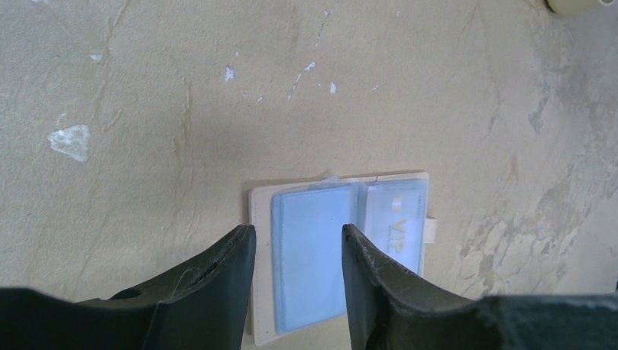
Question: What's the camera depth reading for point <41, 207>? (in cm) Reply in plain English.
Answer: The camera is separated from point <41, 207> by 15.4 centimetres.

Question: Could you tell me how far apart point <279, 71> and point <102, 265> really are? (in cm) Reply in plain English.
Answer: distance from point <279, 71> to point <102, 265> is roughly 14.5 centimetres

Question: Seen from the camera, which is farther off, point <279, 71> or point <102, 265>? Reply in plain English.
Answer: Ranking point <279, 71> and point <102, 265> by depth, the farther comes out as point <279, 71>.

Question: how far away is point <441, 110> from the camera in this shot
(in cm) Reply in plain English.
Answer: Point <441, 110> appears at a camera distance of 27.8 centimetres.

